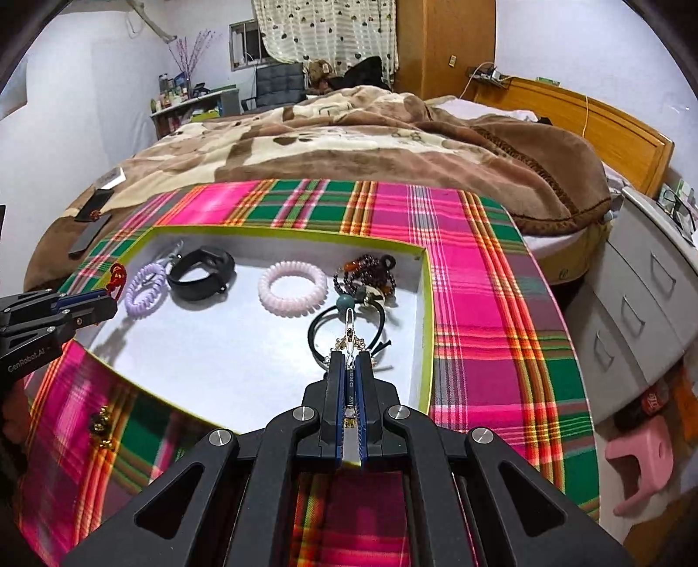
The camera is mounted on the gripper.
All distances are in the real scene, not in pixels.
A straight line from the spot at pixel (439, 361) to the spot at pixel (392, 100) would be 1.275 m long.
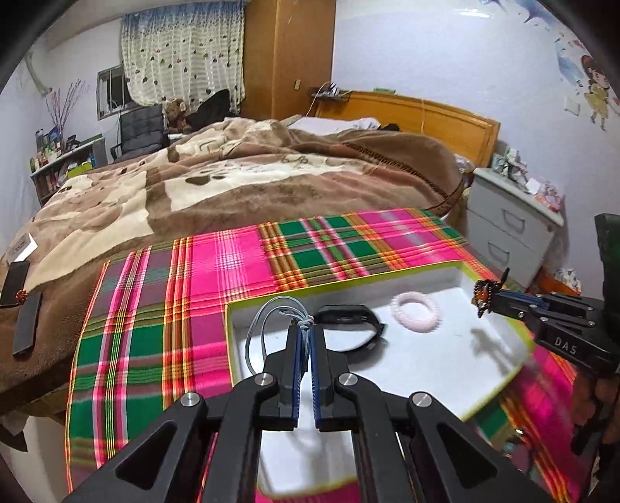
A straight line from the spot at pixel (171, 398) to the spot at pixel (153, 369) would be 0.034 m long.
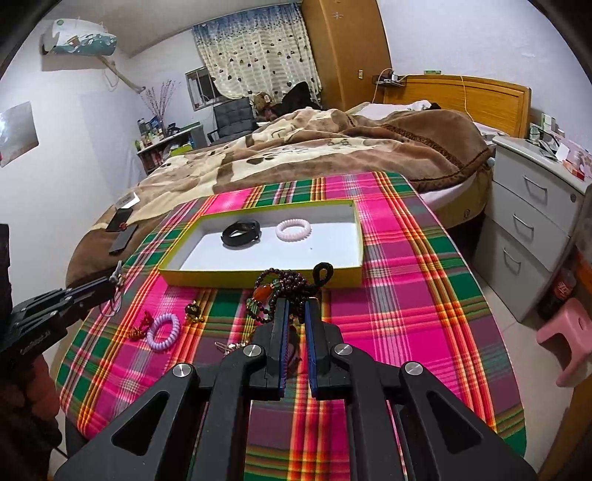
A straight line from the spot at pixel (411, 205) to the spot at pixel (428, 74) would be 1.524 m long.
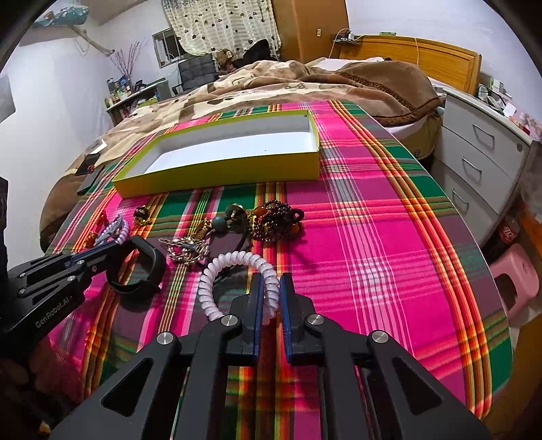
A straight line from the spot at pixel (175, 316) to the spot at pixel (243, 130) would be 0.291 m long.
